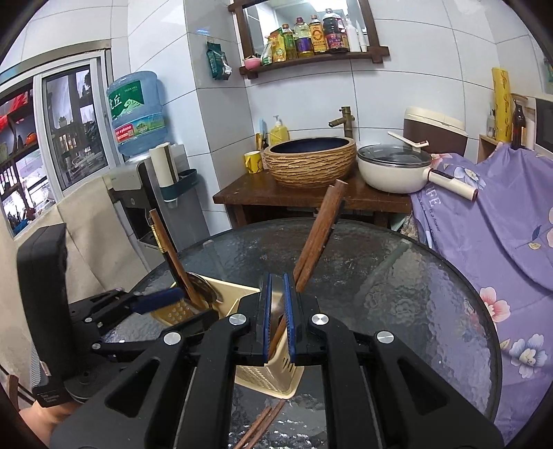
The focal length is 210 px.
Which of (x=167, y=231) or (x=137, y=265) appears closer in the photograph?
(x=167, y=231)

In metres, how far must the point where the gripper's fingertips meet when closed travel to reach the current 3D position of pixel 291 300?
0.037

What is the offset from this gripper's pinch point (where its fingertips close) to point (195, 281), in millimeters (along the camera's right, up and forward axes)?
(-87, -26, 81)

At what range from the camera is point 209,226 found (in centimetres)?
112.9

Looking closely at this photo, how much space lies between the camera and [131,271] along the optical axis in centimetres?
99.3

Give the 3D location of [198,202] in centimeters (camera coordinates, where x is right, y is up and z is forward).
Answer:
(-40.2, 10.5, 106.2)

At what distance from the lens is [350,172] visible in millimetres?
869

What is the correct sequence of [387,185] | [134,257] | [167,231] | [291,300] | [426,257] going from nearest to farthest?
[291,300], [426,257], [387,185], [167,231], [134,257]

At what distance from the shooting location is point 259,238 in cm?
56.3

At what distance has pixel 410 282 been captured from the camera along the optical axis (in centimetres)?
34.0

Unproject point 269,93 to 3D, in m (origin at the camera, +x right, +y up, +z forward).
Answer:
(-0.033, 0.704, 1.012)

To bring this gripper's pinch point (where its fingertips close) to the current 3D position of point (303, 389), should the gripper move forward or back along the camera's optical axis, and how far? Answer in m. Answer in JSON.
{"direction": "forward", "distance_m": 0.090}

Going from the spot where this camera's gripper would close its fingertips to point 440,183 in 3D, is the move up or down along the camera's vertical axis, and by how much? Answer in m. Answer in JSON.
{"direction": "up", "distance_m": 0.158}

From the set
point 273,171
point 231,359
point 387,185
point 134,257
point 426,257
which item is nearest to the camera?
point 231,359

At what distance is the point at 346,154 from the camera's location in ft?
2.351

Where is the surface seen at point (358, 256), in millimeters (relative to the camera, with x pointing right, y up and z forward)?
(179, -74, 436)

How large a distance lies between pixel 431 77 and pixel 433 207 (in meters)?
0.689

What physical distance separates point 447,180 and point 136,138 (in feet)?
3.826

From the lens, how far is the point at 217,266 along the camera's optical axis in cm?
48.8

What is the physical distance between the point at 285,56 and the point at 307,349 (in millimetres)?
1111

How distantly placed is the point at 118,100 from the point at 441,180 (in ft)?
4.075

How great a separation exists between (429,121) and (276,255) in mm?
760

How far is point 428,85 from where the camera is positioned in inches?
25.86

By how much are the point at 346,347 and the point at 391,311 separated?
0.310 meters

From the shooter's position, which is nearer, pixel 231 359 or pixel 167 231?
pixel 231 359

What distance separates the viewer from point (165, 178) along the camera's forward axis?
0.763m

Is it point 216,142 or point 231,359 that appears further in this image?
point 216,142
